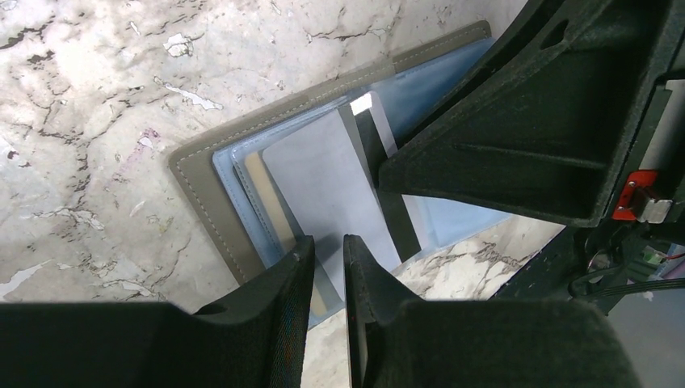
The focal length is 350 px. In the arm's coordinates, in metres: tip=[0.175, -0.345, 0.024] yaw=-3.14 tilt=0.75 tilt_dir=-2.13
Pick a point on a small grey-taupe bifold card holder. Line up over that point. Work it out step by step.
Small grey-taupe bifold card holder: pixel (414, 76)
Where the gripper would land: (324, 237)
Offset right in the image ≈ 0.045 m
Offset up in the image ≈ 0.069 m
Image right, in the arm's axes = (cos(yaw), sin(yaw)) = (cos(-3.14), sin(-3.14)) = (-1.000, -0.002)
Image up, in the arm's axes = (-sin(yaw), cos(yaw)) = (0.002, -1.000)
Move = offset right · image right + offset up · image up = 0.045 · (-1.000, -0.002) + 0.069 · (0.002, -1.000) = (-0.045, -0.069) m
New position = tip + move = (0.175, -0.345) + (-0.045, -0.069) = (0.130, -0.414) m
Distance to move = √((-0.045)² + (-0.069)²) = 0.082 m
Lined up before moving (within 0.02 m)? 0.082 ≥ 0.02, so no
